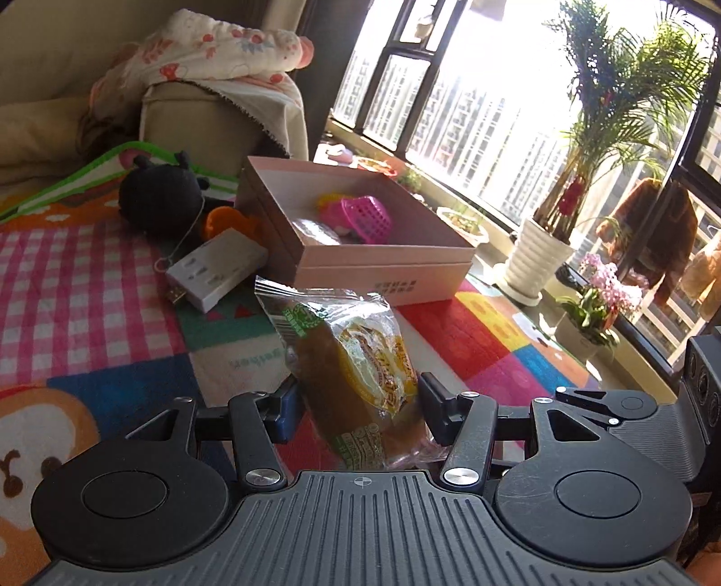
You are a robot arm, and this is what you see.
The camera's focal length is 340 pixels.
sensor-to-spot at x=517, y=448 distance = 227 millimetres.
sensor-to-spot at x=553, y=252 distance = 1442 millimetres.
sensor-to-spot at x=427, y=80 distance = 2325 millimetres.
